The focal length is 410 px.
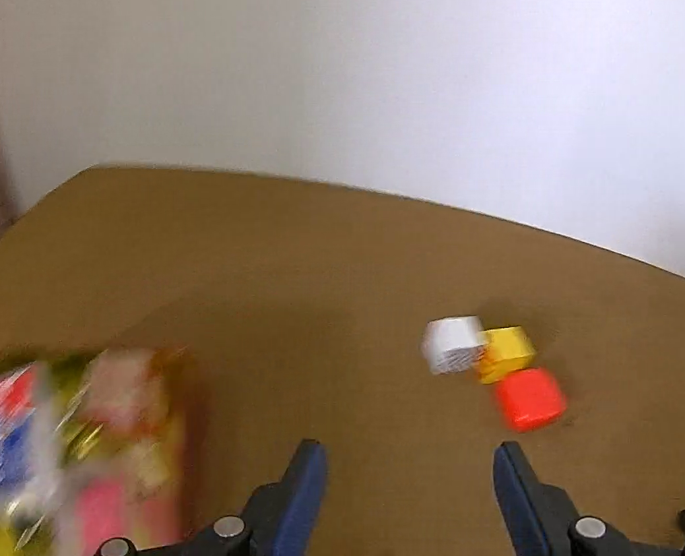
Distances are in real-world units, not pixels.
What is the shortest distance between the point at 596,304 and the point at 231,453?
0.392 metres

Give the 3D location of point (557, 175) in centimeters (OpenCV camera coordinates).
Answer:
(25.1, -13.3, 42.9)

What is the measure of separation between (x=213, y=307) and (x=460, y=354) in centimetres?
21.2

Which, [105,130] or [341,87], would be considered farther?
[105,130]

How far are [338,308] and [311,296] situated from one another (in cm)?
2.7

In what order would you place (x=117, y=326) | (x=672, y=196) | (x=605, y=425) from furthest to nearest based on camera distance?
(x=672, y=196)
(x=117, y=326)
(x=605, y=425)

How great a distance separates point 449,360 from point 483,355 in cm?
2.9

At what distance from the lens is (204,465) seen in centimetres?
23.8

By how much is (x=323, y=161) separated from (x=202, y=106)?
18.2 cm

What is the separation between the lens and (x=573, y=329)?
351 millimetres

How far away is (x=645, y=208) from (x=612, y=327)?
0.189 meters

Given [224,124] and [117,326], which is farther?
[224,124]

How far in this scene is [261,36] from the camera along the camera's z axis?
0.406 meters

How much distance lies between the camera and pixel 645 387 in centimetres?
30.0

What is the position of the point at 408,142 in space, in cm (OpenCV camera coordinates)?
(7.3, -16.2, 45.7)

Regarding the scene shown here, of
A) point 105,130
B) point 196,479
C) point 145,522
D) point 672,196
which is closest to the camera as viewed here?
point 145,522

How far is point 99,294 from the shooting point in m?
0.349

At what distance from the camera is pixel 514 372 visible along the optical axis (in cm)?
28.3

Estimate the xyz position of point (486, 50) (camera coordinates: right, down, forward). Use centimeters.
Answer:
(13.8, -24.8, 36.2)

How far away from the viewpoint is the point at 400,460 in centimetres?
24.9

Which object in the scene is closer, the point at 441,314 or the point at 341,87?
the point at 441,314

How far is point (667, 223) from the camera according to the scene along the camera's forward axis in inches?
16.27

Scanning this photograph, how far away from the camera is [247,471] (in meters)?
0.237
